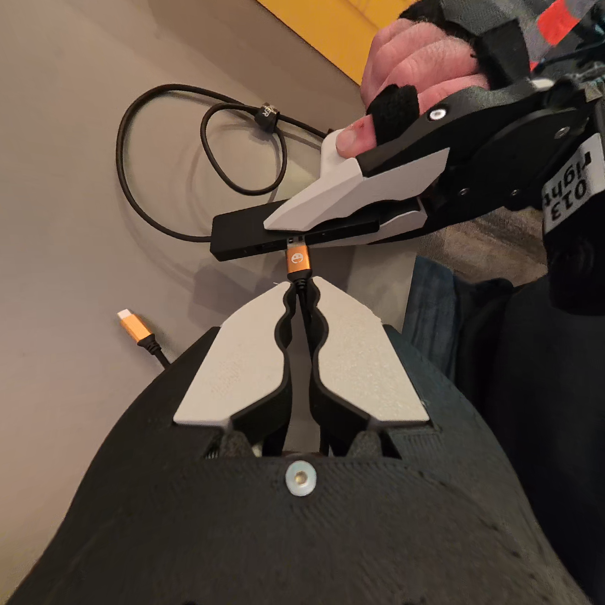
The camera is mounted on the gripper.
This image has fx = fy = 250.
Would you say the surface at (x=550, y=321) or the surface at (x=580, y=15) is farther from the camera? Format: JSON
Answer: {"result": "surface at (x=580, y=15)"}
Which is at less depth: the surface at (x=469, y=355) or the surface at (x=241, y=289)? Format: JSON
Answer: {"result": "surface at (x=241, y=289)"}
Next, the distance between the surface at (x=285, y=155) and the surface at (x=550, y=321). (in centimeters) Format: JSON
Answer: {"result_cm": 27.2}
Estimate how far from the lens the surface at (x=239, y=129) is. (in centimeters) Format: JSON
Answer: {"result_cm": 22.2}
